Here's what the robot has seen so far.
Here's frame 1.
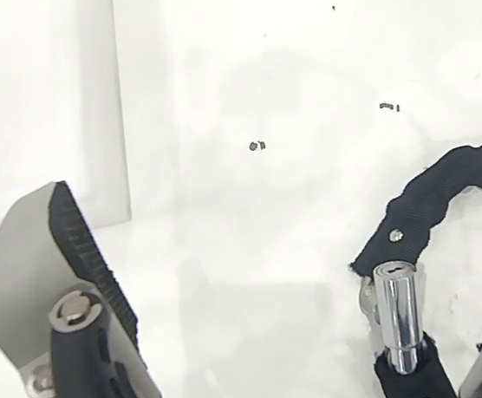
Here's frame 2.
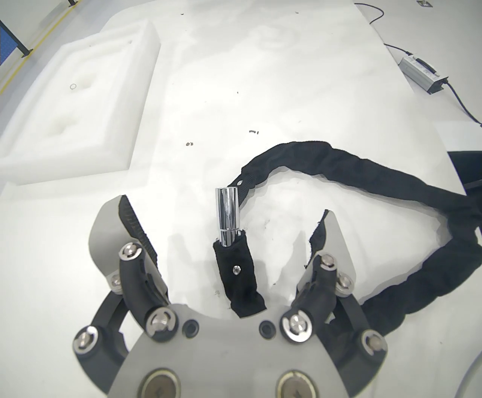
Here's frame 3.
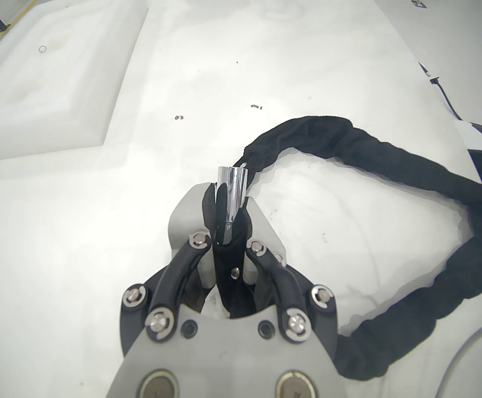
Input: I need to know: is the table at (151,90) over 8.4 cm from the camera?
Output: Yes.
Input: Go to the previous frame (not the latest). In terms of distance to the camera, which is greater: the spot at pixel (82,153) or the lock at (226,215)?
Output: The spot at pixel (82,153).
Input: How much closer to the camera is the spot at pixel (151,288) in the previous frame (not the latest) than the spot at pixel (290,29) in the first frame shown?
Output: 18.8 cm.
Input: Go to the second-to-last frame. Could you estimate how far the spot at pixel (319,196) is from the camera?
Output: Approximately 17.3 cm.
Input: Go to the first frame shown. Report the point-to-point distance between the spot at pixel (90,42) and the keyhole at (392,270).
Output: Approximately 21.3 cm.
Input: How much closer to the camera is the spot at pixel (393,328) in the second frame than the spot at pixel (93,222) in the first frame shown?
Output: 12.7 cm.
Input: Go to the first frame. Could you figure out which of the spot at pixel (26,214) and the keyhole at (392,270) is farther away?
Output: The keyhole at (392,270).
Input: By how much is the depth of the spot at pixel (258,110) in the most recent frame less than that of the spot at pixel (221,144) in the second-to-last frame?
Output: 3.6 cm.
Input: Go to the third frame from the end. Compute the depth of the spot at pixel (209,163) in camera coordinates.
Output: Approximately 24.6 cm.
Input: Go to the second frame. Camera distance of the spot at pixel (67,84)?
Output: Approximately 27.7 cm.
